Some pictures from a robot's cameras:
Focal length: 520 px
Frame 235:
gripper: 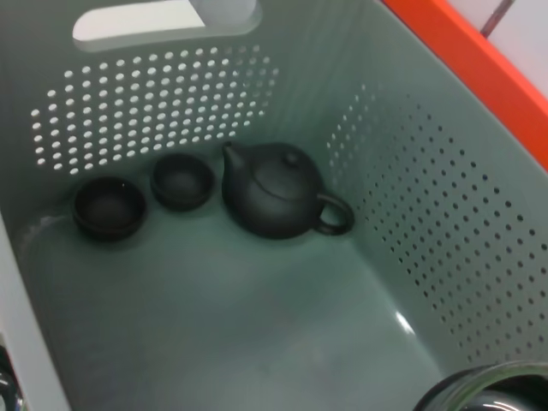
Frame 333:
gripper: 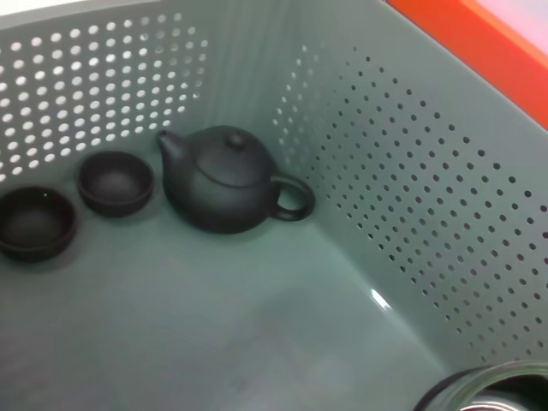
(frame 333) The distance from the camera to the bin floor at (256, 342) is 32 centimetres.
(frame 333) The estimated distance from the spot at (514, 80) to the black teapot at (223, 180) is 18 centimetres.
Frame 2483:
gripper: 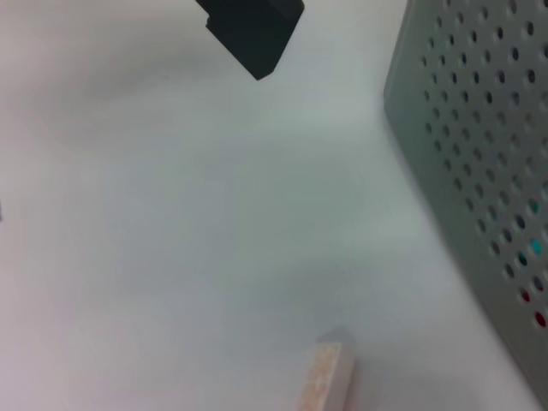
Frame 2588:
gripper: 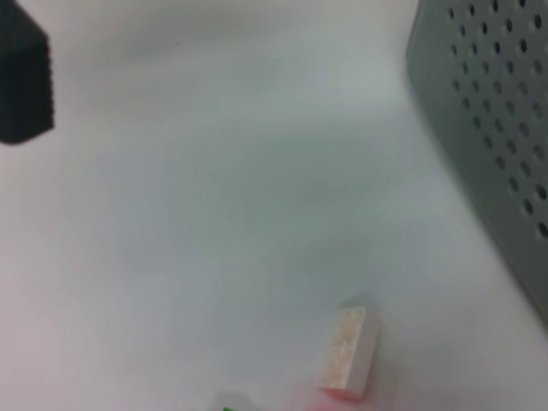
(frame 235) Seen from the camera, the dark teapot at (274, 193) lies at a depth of 38 centimetres.
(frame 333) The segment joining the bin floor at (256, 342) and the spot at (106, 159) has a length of 15 centimetres.
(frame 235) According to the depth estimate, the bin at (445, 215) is 34 centimetres from the camera.
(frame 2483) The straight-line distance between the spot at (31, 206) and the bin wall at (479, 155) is 20 centimetres.
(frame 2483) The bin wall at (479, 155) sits 19 centimetres from the camera.
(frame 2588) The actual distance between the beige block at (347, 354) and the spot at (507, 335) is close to 7 centimetres.
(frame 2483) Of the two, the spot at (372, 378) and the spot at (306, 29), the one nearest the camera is the spot at (372, 378).
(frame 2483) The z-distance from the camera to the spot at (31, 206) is 25 centimetres.
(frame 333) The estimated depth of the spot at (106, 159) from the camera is 35 centimetres.
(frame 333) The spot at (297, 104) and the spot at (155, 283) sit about 15 centimetres from each other.
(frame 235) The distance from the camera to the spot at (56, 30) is 25 centimetres.
